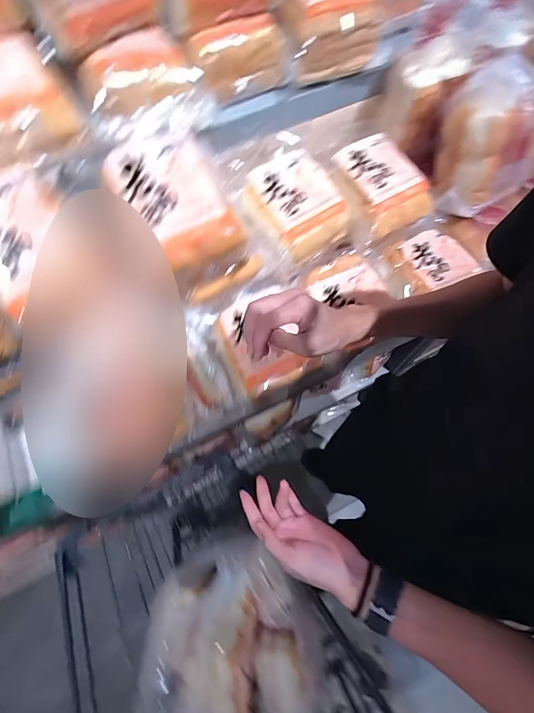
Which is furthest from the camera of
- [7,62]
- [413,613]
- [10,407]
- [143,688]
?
[143,688]

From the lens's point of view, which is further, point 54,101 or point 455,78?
point 455,78

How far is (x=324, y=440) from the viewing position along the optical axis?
144.5 centimetres

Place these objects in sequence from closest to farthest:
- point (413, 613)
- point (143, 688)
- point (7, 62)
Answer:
point (413, 613) → point (7, 62) → point (143, 688)

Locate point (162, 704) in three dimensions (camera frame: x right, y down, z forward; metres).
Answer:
(-0.195, 0.652, 0.627)

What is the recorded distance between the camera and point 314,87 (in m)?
0.586

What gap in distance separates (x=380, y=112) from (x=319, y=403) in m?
0.698

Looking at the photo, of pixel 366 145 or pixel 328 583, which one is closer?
pixel 328 583

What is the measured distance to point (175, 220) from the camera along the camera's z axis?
41.4 centimetres

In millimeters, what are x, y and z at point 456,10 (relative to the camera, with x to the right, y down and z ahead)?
(306, -557, 539)

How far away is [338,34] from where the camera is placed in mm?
525

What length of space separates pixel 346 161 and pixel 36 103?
462 millimetres

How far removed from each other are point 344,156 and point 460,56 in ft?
0.830

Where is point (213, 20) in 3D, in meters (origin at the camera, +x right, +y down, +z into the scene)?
(-0.077, -0.484, 0.482)

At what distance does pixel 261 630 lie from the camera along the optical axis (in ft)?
2.373

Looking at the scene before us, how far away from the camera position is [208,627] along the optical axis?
62.8 cm

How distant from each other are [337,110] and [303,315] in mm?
516

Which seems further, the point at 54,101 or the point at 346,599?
the point at 54,101

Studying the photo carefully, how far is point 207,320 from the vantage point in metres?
0.609

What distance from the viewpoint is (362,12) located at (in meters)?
0.526

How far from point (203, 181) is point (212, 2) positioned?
10.56 inches

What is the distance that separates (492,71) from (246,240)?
1.543ft

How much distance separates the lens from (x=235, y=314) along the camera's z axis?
55.7 centimetres
